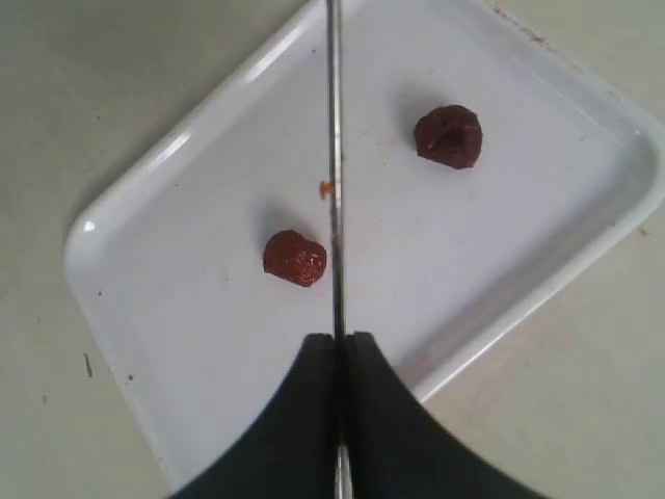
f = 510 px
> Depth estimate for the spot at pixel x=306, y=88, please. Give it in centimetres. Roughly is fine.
27
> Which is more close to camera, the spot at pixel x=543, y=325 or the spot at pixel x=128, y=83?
spot at pixel x=543, y=325
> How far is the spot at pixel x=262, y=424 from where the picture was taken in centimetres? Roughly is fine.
8
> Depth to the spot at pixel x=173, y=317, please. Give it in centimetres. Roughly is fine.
26
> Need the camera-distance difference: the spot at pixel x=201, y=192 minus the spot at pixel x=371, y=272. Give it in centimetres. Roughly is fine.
4
